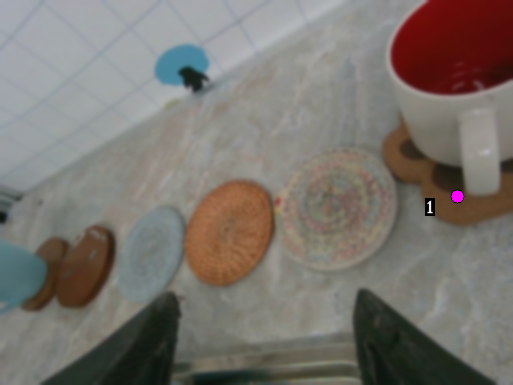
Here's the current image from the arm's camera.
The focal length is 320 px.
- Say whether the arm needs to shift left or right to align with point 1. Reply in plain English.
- That's right.
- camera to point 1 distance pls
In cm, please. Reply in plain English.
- It's 20.8 centimeters away.
